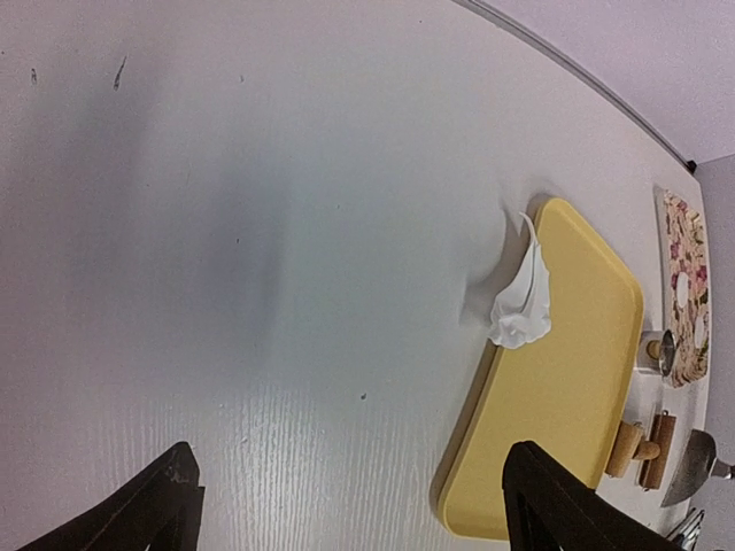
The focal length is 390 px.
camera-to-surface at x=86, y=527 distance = 5.0 centimeters
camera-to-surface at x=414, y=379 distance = 25.7 centimeters
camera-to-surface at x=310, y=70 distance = 25.2 centimeters
